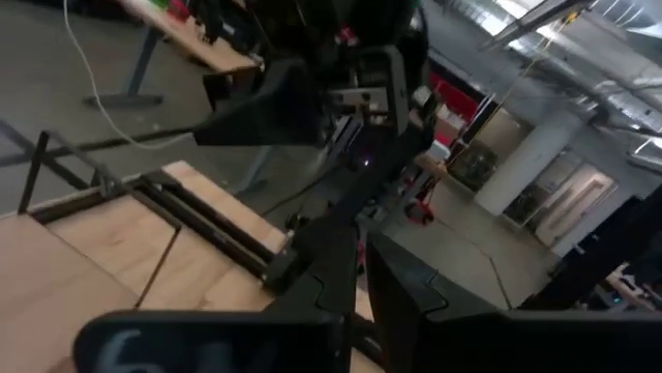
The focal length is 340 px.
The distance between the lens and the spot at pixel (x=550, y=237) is 4.86 m.
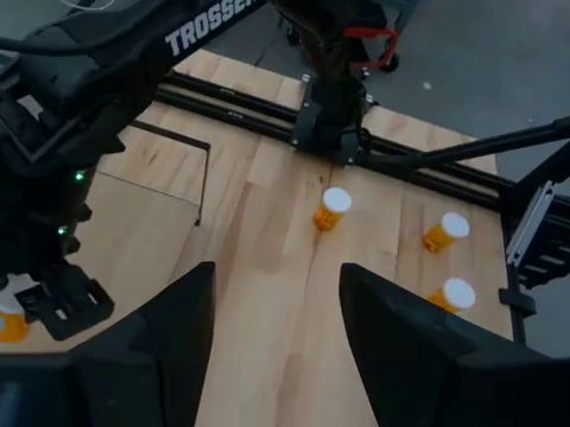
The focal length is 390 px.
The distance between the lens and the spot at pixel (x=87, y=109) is 0.23 m.
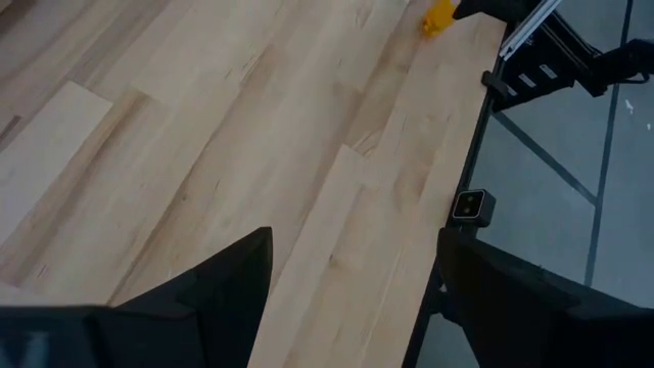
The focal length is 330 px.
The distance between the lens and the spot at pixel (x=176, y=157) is 0.34 m.
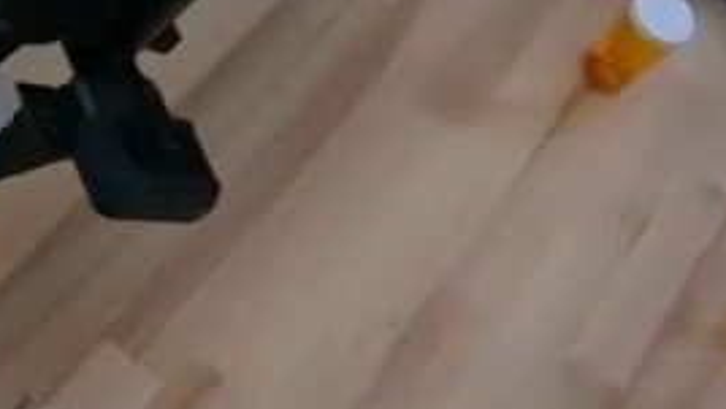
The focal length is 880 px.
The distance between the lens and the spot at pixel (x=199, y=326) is 0.49 m.
